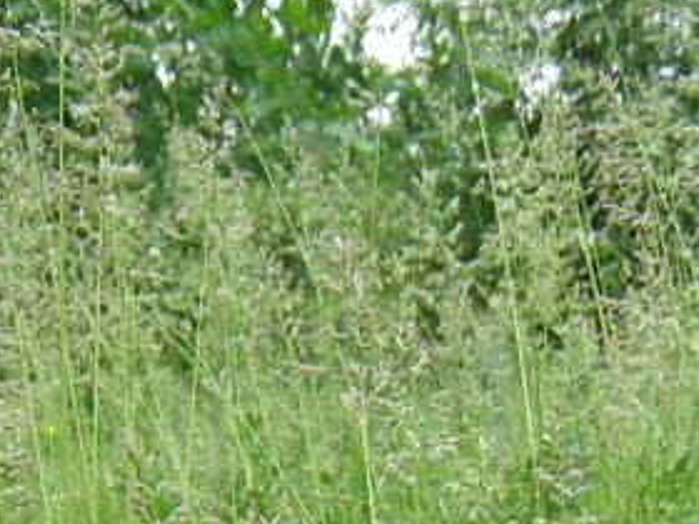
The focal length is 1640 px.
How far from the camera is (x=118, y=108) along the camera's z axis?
2163 millimetres

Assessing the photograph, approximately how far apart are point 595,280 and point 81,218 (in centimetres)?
104

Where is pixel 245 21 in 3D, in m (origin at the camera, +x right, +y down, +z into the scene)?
(-0.32, -0.74, 5.05)

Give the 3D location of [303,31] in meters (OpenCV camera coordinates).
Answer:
(-0.15, -0.73, 5.20)

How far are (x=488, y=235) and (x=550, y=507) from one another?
494 mm

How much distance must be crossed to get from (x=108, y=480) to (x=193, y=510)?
494 millimetres

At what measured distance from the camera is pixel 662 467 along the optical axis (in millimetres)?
2564

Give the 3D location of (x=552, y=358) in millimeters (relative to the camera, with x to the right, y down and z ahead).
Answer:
(363, 173, 3005)

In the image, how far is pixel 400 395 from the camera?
2.25 meters

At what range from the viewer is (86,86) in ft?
7.43

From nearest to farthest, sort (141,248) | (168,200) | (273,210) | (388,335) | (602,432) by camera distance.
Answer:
(388,335) < (602,432) < (141,248) < (273,210) < (168,200)

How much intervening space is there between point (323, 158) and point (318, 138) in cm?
12

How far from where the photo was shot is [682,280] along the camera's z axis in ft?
10.7

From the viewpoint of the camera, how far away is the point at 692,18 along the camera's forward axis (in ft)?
8.97

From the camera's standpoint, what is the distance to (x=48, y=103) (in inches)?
223

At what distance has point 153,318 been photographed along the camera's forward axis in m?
3.13

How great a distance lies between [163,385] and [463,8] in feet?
5.14

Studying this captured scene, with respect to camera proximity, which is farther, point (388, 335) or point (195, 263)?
point (195, 263)

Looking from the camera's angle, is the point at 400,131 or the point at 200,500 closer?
the point at 200,500

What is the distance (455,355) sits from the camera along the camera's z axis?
2.91 m

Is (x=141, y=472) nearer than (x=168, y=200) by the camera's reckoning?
Yes

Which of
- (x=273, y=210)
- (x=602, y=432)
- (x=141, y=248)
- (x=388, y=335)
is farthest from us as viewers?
(x=273, y=210)

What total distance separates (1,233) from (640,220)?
1.08 metres
